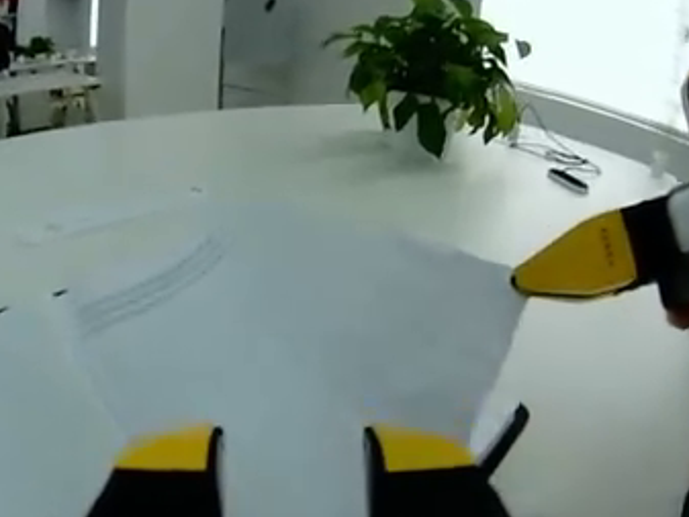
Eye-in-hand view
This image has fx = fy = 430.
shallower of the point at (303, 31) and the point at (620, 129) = point at (620, 129)
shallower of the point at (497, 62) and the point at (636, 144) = point at (497, 62)
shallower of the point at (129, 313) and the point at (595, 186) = point at (129, 313)
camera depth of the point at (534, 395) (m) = 0.28
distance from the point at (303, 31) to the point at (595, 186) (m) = 2.77
